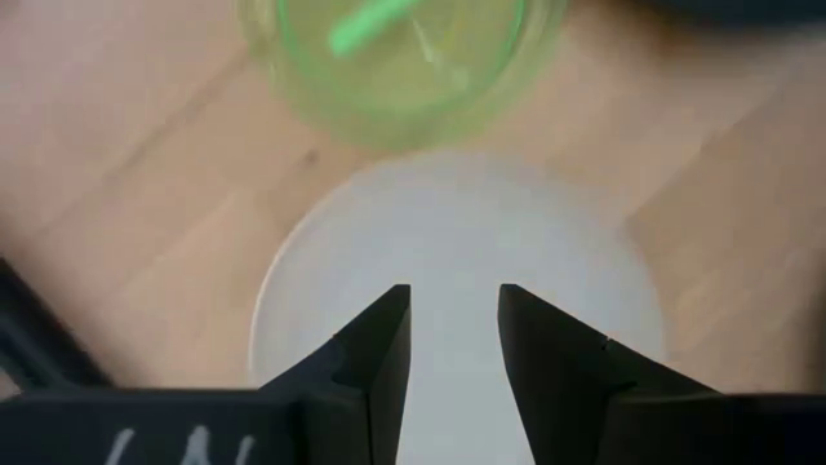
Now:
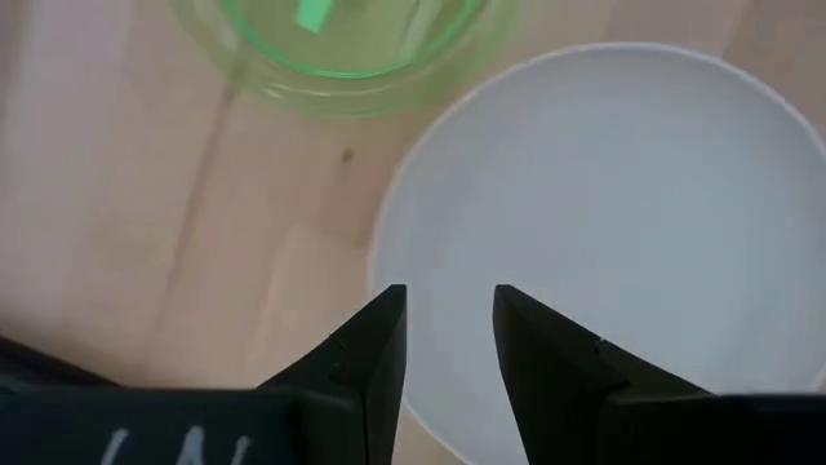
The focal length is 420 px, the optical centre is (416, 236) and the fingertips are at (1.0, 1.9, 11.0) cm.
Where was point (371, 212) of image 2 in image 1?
[306, 210]
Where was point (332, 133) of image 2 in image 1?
[306, 135]
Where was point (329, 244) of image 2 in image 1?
[258, 220]
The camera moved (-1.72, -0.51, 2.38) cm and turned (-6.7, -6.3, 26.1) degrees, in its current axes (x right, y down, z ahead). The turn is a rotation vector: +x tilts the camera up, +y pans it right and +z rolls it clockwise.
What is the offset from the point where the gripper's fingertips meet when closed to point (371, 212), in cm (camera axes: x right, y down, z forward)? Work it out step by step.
Same point in image 1: (306, 210)
Lens distortion: small
With the camera's turn undone = (306, 210) rotated by (6.7, 6.3, -26.1) degrees = (341, 203)
Parallax in x = 341 - 371 = -30 px
Pixels from centre = 341 - 416 = -75 px
Depth = (focal length * move right - pixels from centre * move ahead) / parallax = (420 * (-1.72) - (-75) * 2.38) / (-30) = (-722.4 - (-178.5)) / (-30) = -543.9 / (-30) = 18.1 cm
Right of the camera = (x - centre x) * depth / focal length = (371 - 416) * 18.1 / 420 = -1.9 cm
Down from the camera = (y - centre y) * depth / focal length = (212 - 236) * 18.1 / 420 = -1.0 cm
Offset = (right, down, depth) - fingertips = (-1.9, -1.0, 18.1) - (1.0, 1.9, 11.0) = (-2.9, -2.9, 7.1) cm
Is that point where the fingertips would close? no
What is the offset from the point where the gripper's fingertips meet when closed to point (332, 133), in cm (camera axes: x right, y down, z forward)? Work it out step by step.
Same point in image 1: (306, 135)
Lens distortion: small
With the camera's turn undone = (306, 135) rotated by (6.7, 6.3, -26.1) degrees = (306, 136)
Parallax in x = 306 - 332 = -26 px
Pixels from centre = 306 - 416 = -110 px
Depth = (focal length * move right - pixels from centre * move ahead) / parallax = (420 * (-1.72) - (-110) * 2.38) / (-26) = (-722.4 - (-261.8)) / (-26) = -460.6 / (-26) = 17.7 cm
Right of the camera = (x - centre x) * depth / focal length = (332 - 416) * 17.7 / 420 = -3.5 cm
Down from the camera = (y - centre y) * depth / focal length = (133 - 236) * 17.7 / 420 = -4.3 cm
Offset = (right, down, depth) - fingertips = (-3.5, -4.3, 17.7) - (1.0, 1.9, 11.0) = (-4.5, -6.2, 6.7) cm
Is that point where the fingertips would close? no
